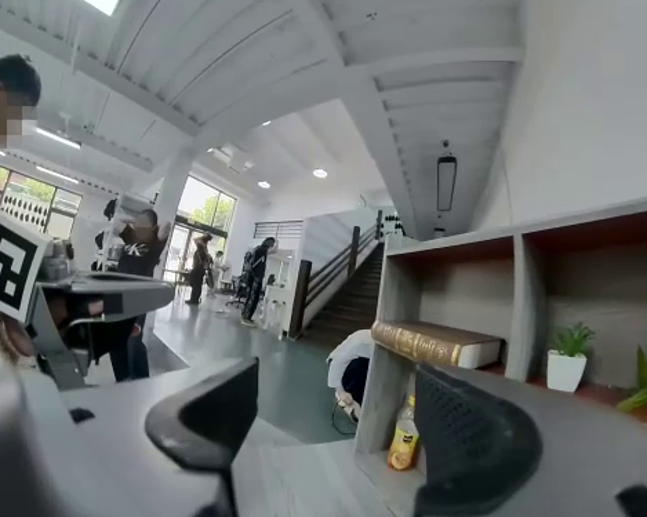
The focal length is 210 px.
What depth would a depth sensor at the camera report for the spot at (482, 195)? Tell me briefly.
Depth: 2.43 m.
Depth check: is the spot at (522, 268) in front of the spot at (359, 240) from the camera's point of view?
yes
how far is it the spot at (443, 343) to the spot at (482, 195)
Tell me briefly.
~3.17 m
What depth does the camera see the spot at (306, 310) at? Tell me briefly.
3.44 m from the camera.
